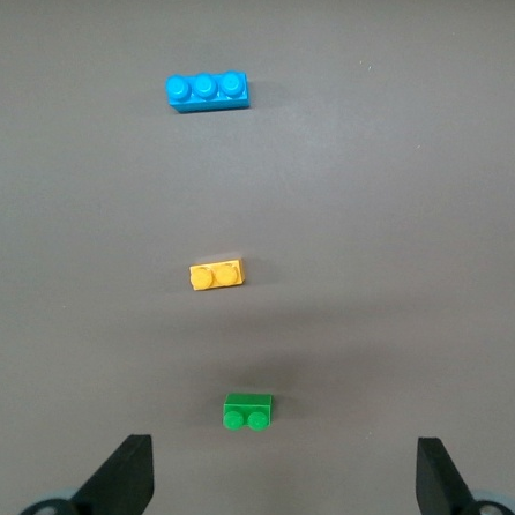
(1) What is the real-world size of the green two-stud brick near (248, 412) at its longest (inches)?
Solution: Approx. 2.5in
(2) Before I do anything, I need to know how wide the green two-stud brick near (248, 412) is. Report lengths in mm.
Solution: Approx. 44mm
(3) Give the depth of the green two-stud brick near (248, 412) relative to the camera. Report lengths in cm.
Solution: Approx. 59.9cm
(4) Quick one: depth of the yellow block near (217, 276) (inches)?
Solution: Approx. 22.1in
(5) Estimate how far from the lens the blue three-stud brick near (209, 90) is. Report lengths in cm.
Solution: Approx. 52.1cm
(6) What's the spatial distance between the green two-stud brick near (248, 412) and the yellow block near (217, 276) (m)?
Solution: Approx. 0.189m
